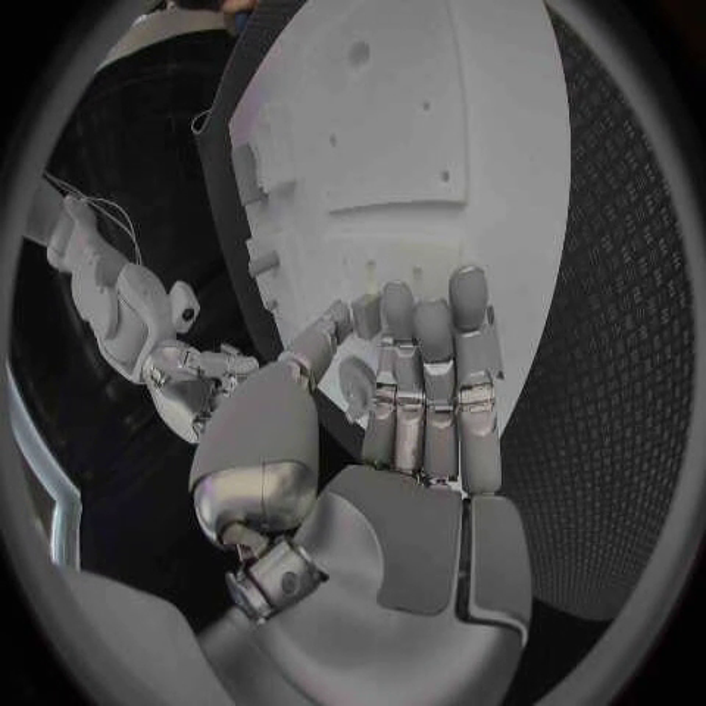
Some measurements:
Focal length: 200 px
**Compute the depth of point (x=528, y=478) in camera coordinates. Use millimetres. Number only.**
119

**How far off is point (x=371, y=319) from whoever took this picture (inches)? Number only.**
5.6

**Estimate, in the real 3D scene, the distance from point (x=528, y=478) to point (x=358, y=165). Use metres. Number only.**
0.227

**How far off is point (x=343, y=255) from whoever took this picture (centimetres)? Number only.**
15.2

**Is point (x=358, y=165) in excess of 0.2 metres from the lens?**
No.

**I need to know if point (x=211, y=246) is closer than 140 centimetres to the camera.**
Yes.

